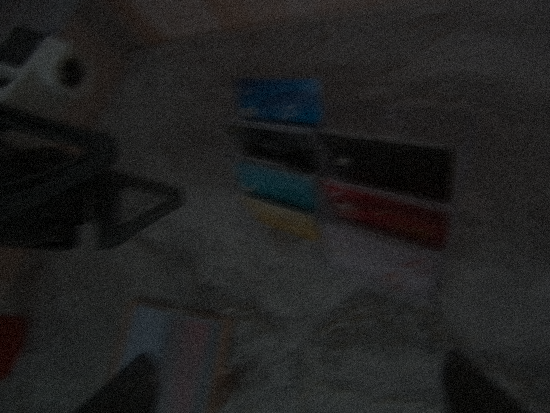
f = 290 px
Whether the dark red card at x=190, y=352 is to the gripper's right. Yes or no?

No

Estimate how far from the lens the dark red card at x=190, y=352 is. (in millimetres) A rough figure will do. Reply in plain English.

Estimated at 297 millimetres.

